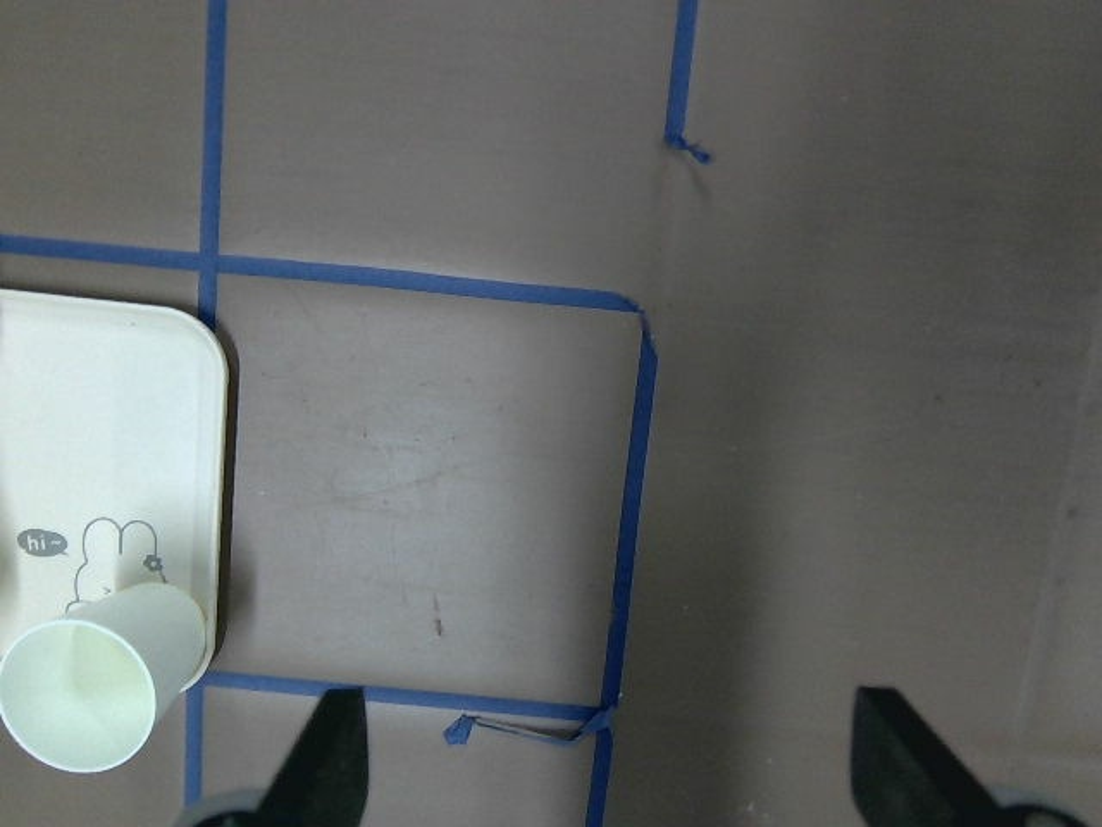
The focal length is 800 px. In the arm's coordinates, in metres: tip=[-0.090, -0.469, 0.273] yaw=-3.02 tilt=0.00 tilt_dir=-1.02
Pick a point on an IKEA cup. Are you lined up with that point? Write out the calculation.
IKEA cup: pixel (90, 679)
Spot straight below the gripper: (582, 463)
Error right in the picture ≈ -0.272 m
Error up in the picture ≈ -0.109 m
Picture right, in the arm's axes = (cos(yaw), sin(yaw)) = (cos(-3.02), sin(-3.02)) = (-0.993, -0.121)
Picture up, in the arm's axes = (-sin(yaw), cos(yaw)) = (0.121, -0.993)
Move = error right × picture right + error up × picture up = -0.272 × (-0.993, -0.121) + (-0.109) × (0.121, -0.993) = (0.257, 0.141) m
New position = tip + move = (-0.090, -0.469) + (0.257, 0.141) = (0.167, -0.328) m
Distance to move = √(0.257² + 0.141²) = 0.293 m
Lined up (within 0.02 m)? 0.293 ≥ 0.02, so no
